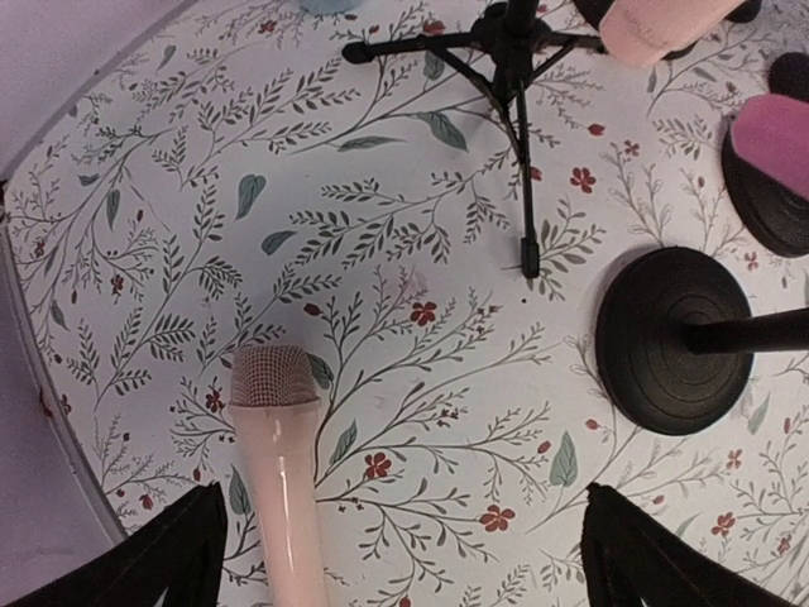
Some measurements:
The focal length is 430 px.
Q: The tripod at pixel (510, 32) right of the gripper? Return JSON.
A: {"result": true}
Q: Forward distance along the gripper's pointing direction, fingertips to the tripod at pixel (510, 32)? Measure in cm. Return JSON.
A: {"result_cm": 15.2}
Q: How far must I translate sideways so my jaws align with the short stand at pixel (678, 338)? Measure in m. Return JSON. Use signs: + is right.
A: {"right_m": 0.159}
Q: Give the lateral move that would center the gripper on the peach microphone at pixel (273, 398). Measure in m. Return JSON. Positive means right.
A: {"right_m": -0.061}
